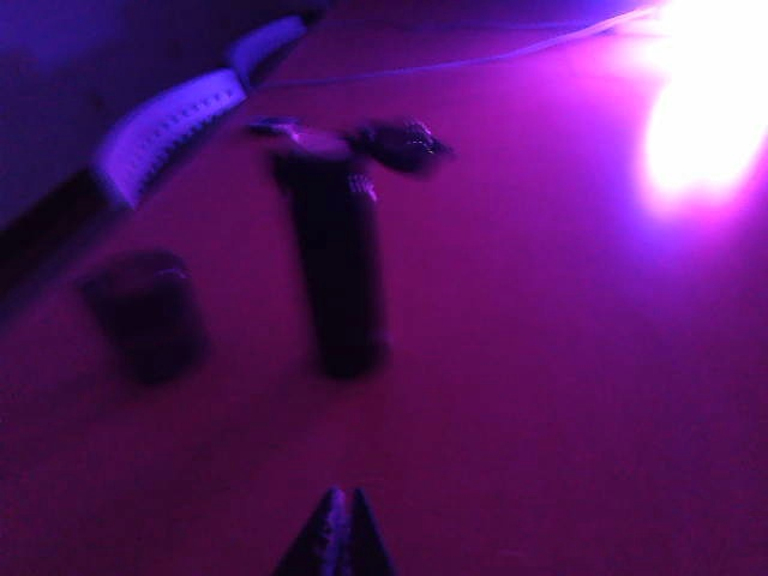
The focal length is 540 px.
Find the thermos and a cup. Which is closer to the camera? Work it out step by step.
Thermos: pixel (339, 269), depth ≈ 40.6 cm
Cup: pixel (150, 311), depth ≈ 45.3 cm
Compare the depths: 40.6 < 45.3
Closer to the camera: thermos
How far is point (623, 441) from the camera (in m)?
0.387
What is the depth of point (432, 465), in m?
0.390
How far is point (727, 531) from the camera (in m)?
0.325
